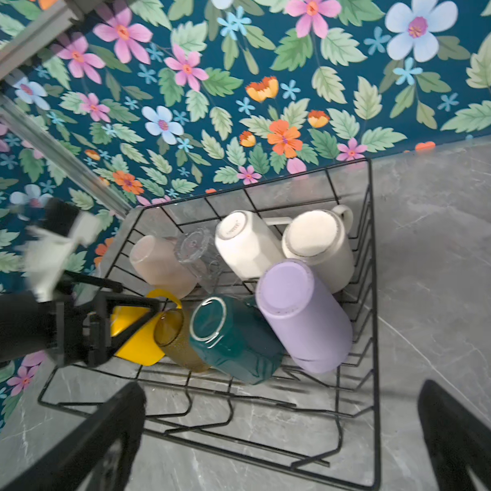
Query: quick check: the dish rack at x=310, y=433 left or right of the tool tip
Result: Right.
Query: Could you tell me how far to the left or right the dark green mug at x=234, y=341 is from the fingers, in meters?
Result: Left by 0.043 m.
Query: Which way is the lilac tumbler from the gripper, left or right?
Result: Right.
Query: Does the yellow mug at x=138, y=350 lie on the left-hand or right-hand side of the gripper?
Result: Left.
Query: The dish rack — how far ahead of the fingertips along the approach axis, in meters?
Result: Approx. 0.133 m.
